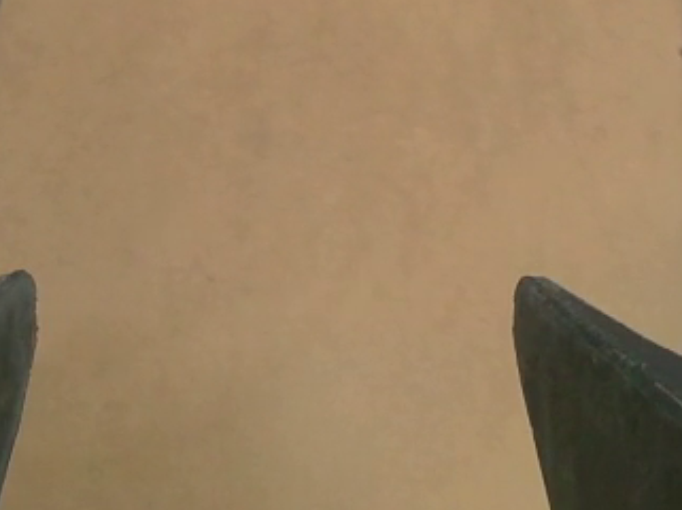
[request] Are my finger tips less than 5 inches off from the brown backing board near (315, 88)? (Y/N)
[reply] N
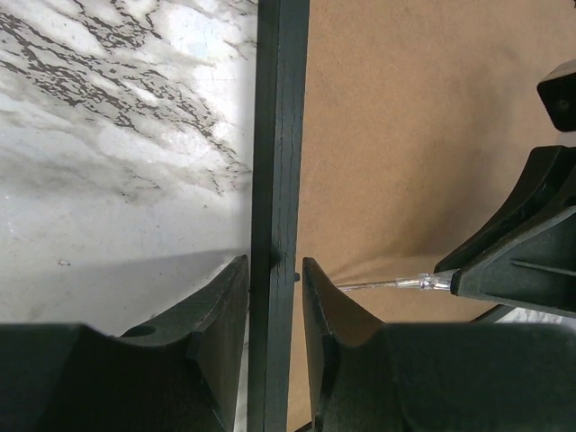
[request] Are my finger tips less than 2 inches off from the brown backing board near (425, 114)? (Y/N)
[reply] N
